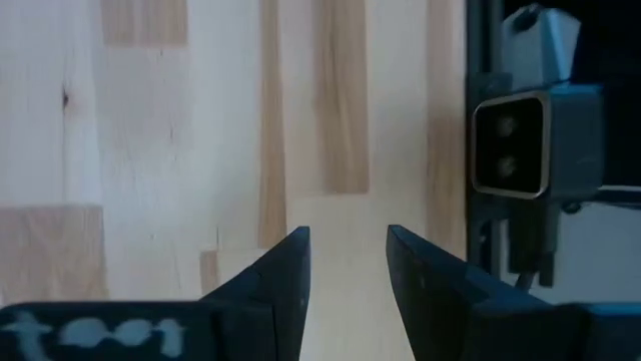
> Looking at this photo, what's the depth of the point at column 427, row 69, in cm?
17.2 cm
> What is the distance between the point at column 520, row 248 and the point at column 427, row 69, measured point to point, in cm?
10.3 cm
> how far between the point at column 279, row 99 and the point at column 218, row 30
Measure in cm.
4.4 cm
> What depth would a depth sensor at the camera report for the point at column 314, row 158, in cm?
16.7 cm
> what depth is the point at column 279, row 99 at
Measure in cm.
16.3 cm
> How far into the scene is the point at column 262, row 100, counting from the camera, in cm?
16.1 cm
